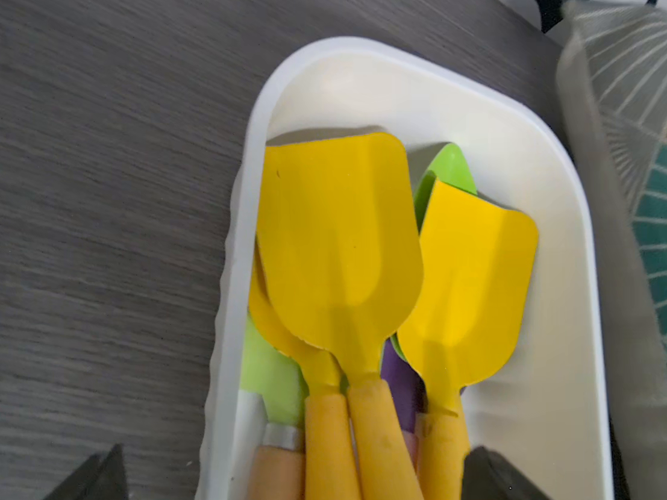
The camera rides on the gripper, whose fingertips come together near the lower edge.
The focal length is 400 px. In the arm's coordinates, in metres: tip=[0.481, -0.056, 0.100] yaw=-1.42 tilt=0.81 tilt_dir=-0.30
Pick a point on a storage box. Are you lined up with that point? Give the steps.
Storage box: at (355, 47)
Where the gripper would land if lowered straight down: (205, 427)
Gap right in the picture ≈ 0.038 m
Gap up in the picture ≈ 0.135 m
Picture right, in the arm's axes = (cos(yaw), sin(yaw)) = (cos(-1.42), sin(-1.42)) = (0.150, -0.989)
Picture up, in the arm's axes = (-sin(yaw), cos(yaw)) = (0.989, 0.150)
Move = gap right × picture right + gap up × picture up = 0.038 × (0.150, -0.989) + 0.135 × (0.989, 0.150) = (0.139, -0.017) m
New position = tip + move = (0.481, -0.056) + (0.139, -0.017) = (0.620, -0.073) m
Distance to move = √(0.139² + (-0.017)²) = 0.140 m
Lined up (within 0.02 m)? 0.140 ≥ 0.02, so no
